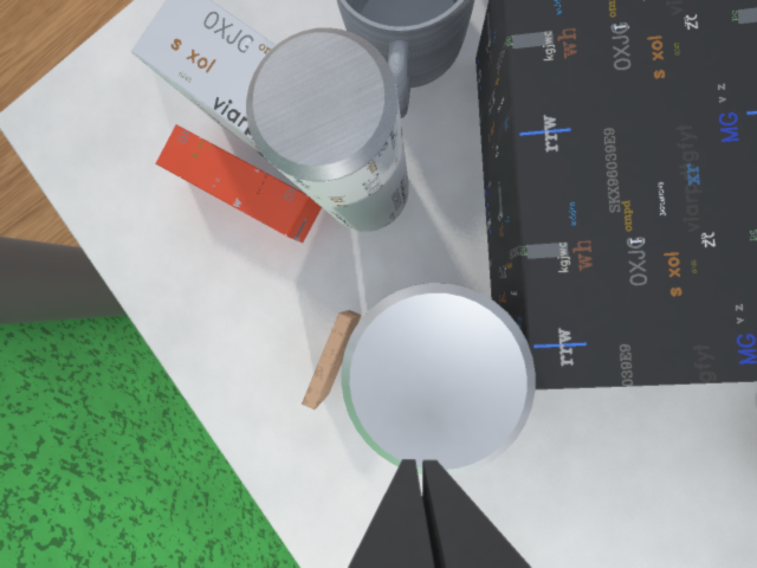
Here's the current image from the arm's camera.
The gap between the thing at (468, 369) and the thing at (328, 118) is 4.2 cm.
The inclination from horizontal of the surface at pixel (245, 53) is 0°.
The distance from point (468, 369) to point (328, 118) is 10.2 cm.
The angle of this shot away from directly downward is 6°.
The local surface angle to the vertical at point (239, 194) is 90°.
